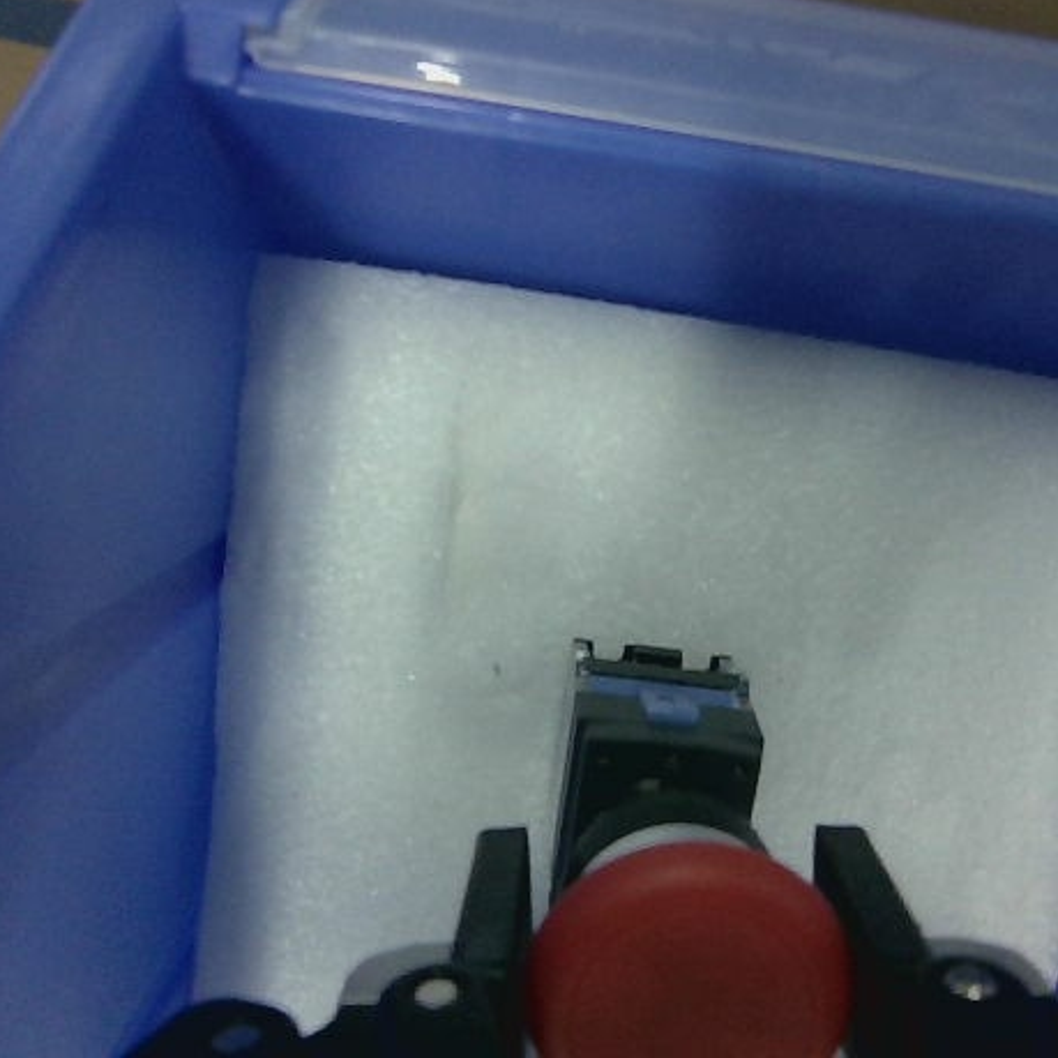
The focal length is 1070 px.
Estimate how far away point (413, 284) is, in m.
0.185
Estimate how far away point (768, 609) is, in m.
0.196
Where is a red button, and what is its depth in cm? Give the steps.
Position in the image: (690, 948)
Edge pixels: (533, 950), (847, 950)
Size in pixels = 847 - 533 = 314 px
Real size: about 3.5 cm
Depth = focal length * real size / size in pixels = 1070 * 3.5 / 314 = 11.9 cm
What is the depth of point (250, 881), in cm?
19.9
